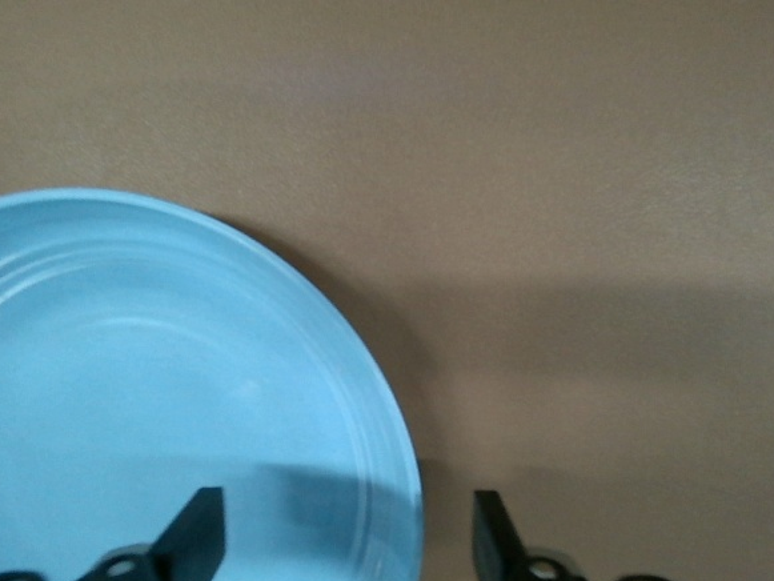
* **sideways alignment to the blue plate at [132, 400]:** Left 7 cm
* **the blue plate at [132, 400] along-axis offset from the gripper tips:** 1 cm
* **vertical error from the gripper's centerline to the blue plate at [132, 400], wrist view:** Up 3 cm
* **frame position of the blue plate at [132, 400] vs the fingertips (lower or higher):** Higher
